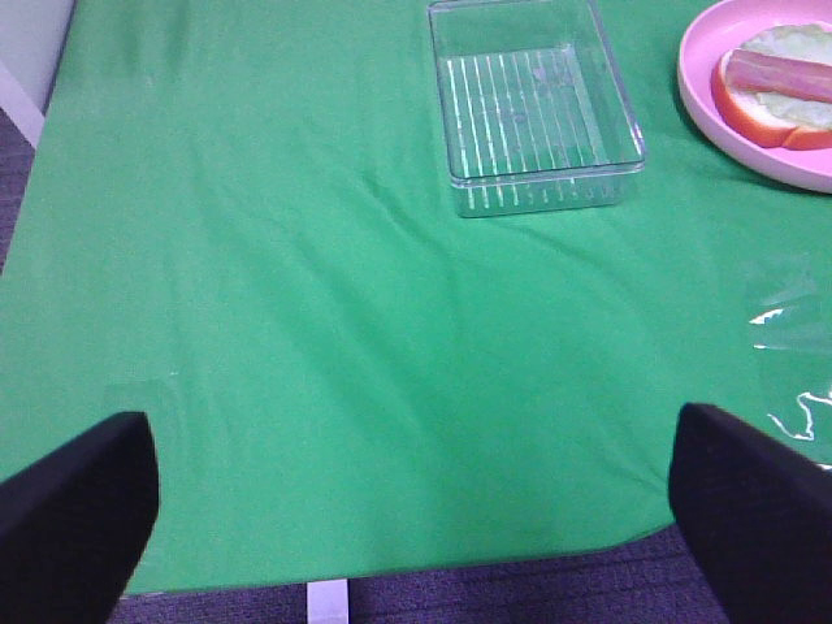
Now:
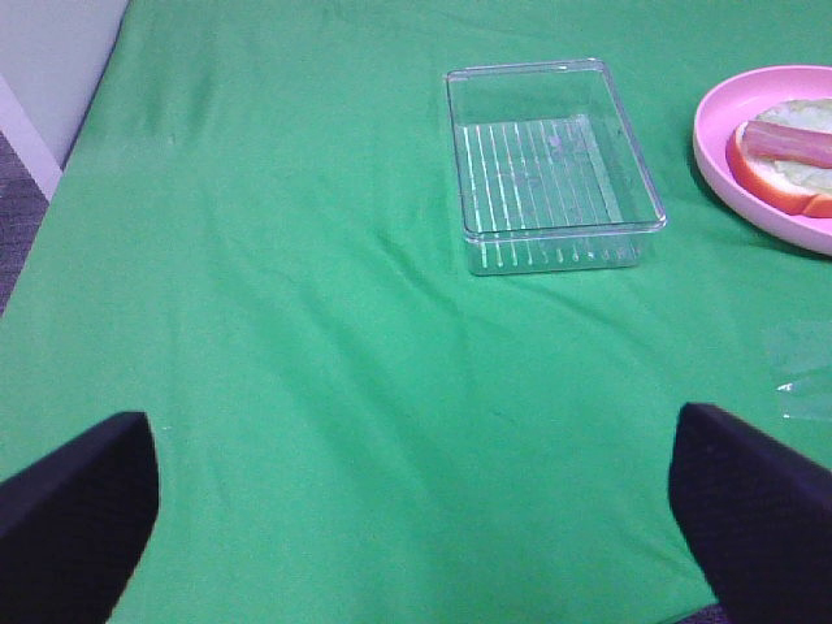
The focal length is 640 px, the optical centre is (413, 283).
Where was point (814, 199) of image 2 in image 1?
[794, 132]
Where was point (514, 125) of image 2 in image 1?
[499, 56]
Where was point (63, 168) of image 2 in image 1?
[44, 113]
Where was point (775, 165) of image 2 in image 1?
[757, 97]
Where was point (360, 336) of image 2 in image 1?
[353, 280]
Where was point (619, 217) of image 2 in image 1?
[603, 155]
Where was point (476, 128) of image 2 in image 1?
[460, 60]
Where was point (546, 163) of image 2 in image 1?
[532, 97]
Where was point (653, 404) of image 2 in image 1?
[631, 339]
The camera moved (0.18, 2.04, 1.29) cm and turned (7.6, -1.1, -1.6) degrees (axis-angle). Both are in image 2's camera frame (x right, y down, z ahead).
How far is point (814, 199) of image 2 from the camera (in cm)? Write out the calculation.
Same point in image 1: (794, 132)
Lens distortion: small
Corrected for the turn = (794, 132) rotated by (-7.6, 1.1, 1.6) degrees = (805, 229)
Shift in y = 229 − 199 = 30 px
Pixels from centre = 229 − 283 = -54 px
Depth = (focal length × move down − pixels from centre × move ahead) ÷ shift = (640 × 2.04 − (-54) × 1.29) ÷ 30 = (1305.6 − (-69.66)) ÷ 30 = 1375.26 ÷ 30 = 45.8 cm
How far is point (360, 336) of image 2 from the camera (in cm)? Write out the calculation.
Same point in image 1: (353, 280)
Lens distortion: small
Corrected for the turn = (353, 280) rotated by (-7.6, 1.1, 1.6) degrees = (364, 364)
Shift in y = 364 − 336 = 28 px
Pixels from centre = 364 − 283 = 81 px
Depth = (focal length × move down − pixels from centre × move ahead) ÷ shift = (640 × 2.04 − 81 × 1.29) ÷ 28 = (1305.6 − 104.49) ÷ 28 = 1201.11 ÷ 28 = 42.9 cm
